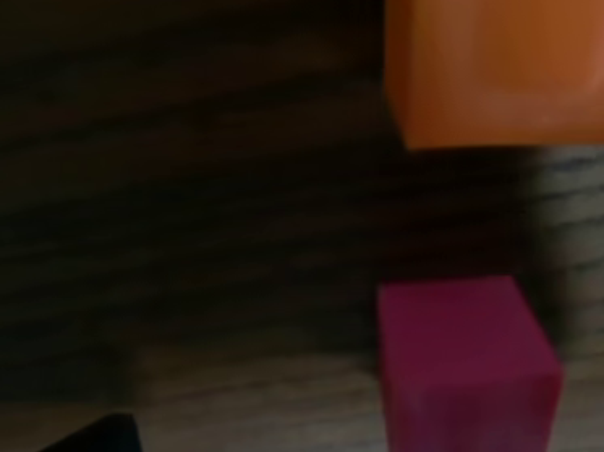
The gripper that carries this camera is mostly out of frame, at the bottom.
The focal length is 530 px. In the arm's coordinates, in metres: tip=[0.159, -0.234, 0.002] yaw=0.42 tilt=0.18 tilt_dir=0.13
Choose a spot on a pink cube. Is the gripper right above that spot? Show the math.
Pink cube: pixel (468, 378)
Going straight down, the gripper lands at: (370, 389)
Offset right in the picture ≈ 0.012 m
Offset up in the picture ≈ 0.025 m
Picture right, in the arm's axes = (cos(yaw), sin(yaw)) = (cos(0.42), sin(0.42)) = (0.913, 0.408)
Picture up, in the arm's axes = (-sin(yaw), cos(yaw)) = (-0.408, 0.913)
Move = offset right × picture right + offset up × picture up = 0.012 × (0.913, 0.408) + 0.025 × (-0.408, 0.913) = (0.001, 0.028) m
New position = tip + move = (0.159, -0.234) + (0.001, 0.028) = (0.160, -0.206) m
Length of the move = √(0.001² + 0.028²) = 0.028 m
Lined up (within 0.02 m)? 0.028 ≥ 0.02, so no
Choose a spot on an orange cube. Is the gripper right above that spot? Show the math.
Orange cube: pixel (527, 51)
Going straight down, the gripper lands at: (370, 389)
Offset right in the picture ≈ 0.015 m
Offset up in the picture ≈ 0.070 m
Picture right, in the arm's axes = (cos(yaw), sin(yaw)) = (cos(0.42), sin(0.42)) = (0.913, 0.408)
Picture up, in the arm's axes = (-sin(yaw), cos(yaw)) = (-0.408, 0.913)
Move = offset right × picture right + offset up × picture up = 0.015 × (0.913, 0.408) + 0.070 × (-0.408, 0.913) = (-0.015, 0.070) m
New position = tip + move = (0.159, -0.234) + (-0.015, 0.070) = (0.144, -0.164) m
Length of the move = √((-0.015)² + 0.070²) = 0.072 m
Lined up (within 0.02 m)? 0.072 ≥ 0.02, so no
